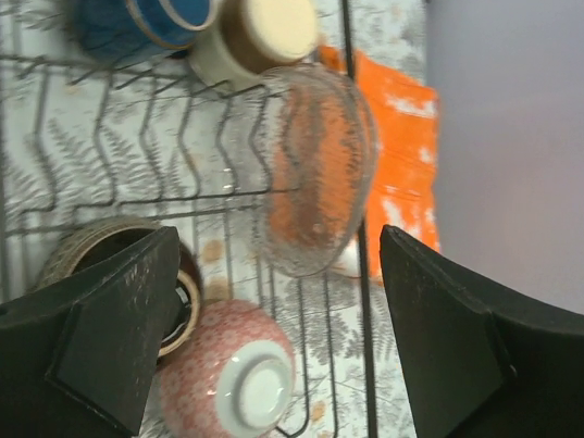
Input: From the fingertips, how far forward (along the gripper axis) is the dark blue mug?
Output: 15.2 centimetres
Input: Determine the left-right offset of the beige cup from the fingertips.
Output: 1.4 centimetres to the left
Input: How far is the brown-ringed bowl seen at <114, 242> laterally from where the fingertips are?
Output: 10.3 centimetres to the left
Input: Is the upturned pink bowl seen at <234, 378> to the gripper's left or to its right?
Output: left
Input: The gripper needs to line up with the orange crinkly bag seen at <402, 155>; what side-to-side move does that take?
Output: 14.1 centimetres to the right
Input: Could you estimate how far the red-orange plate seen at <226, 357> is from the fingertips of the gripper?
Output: 19.3 centimetres
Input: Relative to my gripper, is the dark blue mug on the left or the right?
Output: left
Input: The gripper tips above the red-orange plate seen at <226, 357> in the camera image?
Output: yes
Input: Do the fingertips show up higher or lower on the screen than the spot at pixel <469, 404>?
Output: higher
